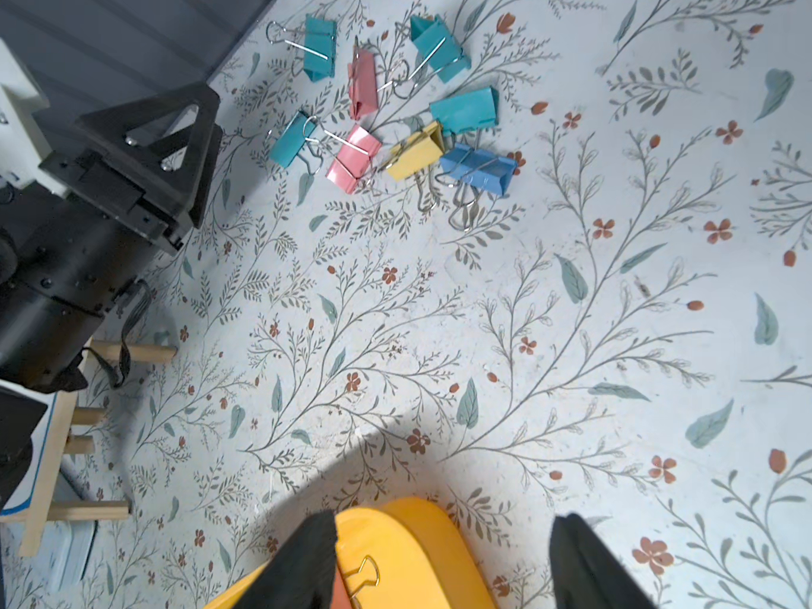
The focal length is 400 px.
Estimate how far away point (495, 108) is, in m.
0.298
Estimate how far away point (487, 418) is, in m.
0.285
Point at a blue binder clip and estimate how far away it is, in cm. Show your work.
Location: (466, 112)
Endpoints: (434, 118), (496, 106)
Size in pixels = √((496 − 434)² + (118 − 106)²) = 63 px
Actual size ≈ 4.9 cm
Distance from the camera = focal length × actual size / size in pixels = 400 × 4.9 / 63 = 31.1 cm
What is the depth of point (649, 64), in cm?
26.0
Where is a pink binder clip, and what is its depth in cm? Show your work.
Location: (351, 164)
Endpoints: (334, 183), (369, 133)
Size in pixels = √((369 − 334)² + (183 − 133)²) = 61 px
Actual size ≈ 5.1 cm
Distance from the camera = focal length × actual size / size in pixels = 400 × 5.1 / 61 = 33.4 cm
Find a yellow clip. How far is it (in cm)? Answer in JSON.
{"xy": [414, 154], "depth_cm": 31.0}
